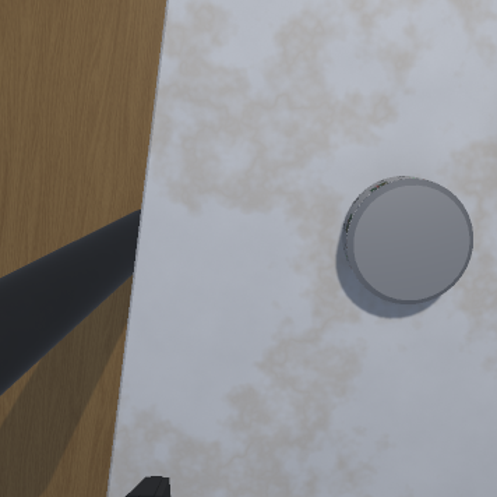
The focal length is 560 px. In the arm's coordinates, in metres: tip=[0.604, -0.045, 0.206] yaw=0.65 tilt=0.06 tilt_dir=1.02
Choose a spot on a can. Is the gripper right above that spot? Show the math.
Can: pixel (408, 239)
Where the gripper would land: (312, 247)
Offset right in the picture ~ 0.060 m
Offset up in the picture ~ 0.012 m
Picture right, in the arm's axes = (cos(yaw), sin(yaw)) = (cos(0.65), sin(0.65)) = (0.796, 0.605)
Picture up, in the arm's axes = (-sin(yaw), cos(yaw)) = (-0.605, 0.796)
Move = offset right * picture right + offset up * picture up = 0.060 * (0.796, 0.605) + 0.012 * (-0.605, 0.796) = (0.041, 0.046) m
Goal = tip + move = (0.604, -0.045) + (0.041, 0.046) = (0.645, 0.001) m
Distance to move = sqrt(0.041**2 + 0.046**2) = 0.062 m
Lined up (within 0.02 m)? 0.062 >= 0.02, so no
